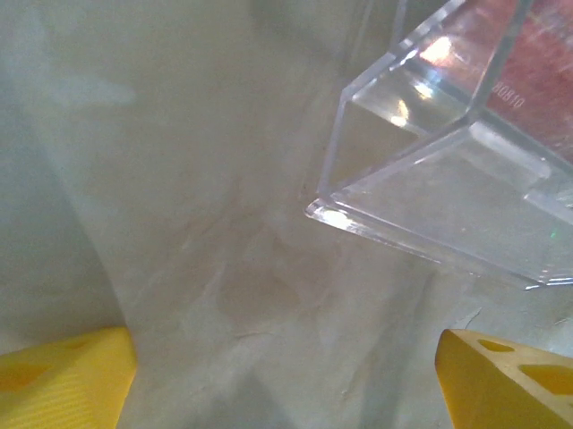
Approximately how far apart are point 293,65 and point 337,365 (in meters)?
0.098

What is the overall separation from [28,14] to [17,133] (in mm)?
25

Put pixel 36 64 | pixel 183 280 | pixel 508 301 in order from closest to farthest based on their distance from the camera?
pixel 36 64, pixel 183 280, pixel 508 301

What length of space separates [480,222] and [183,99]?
11.2 cm

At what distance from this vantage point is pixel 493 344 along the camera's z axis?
8.0cm

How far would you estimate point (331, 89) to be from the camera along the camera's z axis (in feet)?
0.334

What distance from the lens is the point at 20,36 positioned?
0.074m

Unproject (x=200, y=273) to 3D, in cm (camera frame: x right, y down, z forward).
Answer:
(-2.2, 1.5, 9.8)

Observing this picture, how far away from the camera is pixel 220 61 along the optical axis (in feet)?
0.294

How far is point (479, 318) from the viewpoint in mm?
143

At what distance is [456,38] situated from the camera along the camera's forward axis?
0.108 metres

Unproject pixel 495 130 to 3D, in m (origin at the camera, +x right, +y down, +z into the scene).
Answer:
(0.070, -0.028, 0.114)

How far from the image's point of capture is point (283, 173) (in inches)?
3.98

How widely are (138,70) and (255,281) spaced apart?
0.064 m

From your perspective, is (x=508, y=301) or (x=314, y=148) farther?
(x=508, y=301)

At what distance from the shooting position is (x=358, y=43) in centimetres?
10.2

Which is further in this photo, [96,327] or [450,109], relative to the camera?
[450,109]

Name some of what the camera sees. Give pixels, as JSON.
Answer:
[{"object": "clear plastic box", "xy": [430, 196]}]
